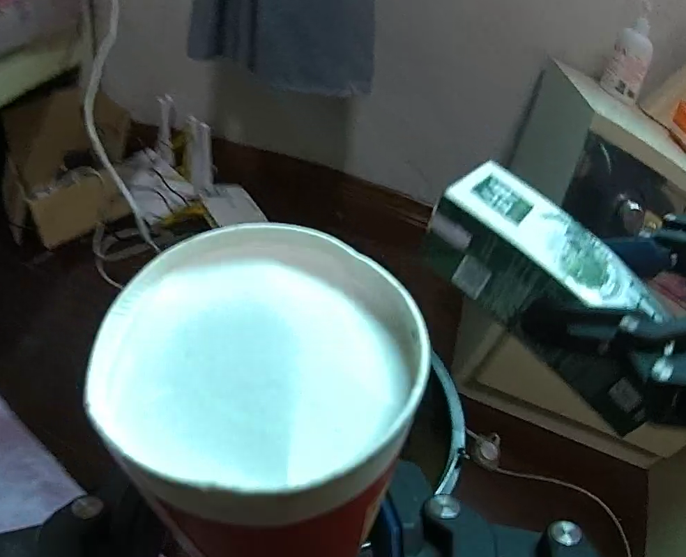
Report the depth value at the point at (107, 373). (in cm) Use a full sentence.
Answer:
In this image, the depth of the point at (107, 373) is roughly 5.6 cm.
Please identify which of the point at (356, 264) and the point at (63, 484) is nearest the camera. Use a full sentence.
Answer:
Out of the point at (356, 264) and the point at (63, 484), closest to the camera is the point at (356, 264).
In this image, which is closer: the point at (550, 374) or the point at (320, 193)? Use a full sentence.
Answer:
Comparing the point at (550, 374) and the point at (320, 193), the smaller distance from the camera belongs to the point at (550, 374).
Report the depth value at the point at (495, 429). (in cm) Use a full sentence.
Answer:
In camera coordinates, the point at (495, 429) has a depth of 61.6 cm.
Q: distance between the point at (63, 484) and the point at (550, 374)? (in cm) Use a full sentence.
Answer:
The direct distance between the point at (63, 484) and the point at (550, 374) works out to 57.2 cm.
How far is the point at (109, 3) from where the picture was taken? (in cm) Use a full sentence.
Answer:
The point at (109, 3) appears at a camera distance of 70.0 cm.
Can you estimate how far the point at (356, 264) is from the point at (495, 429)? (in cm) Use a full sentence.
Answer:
The straight-line distance between the point at (495, 429) and the point at (356, 264) is 63.7 cm.
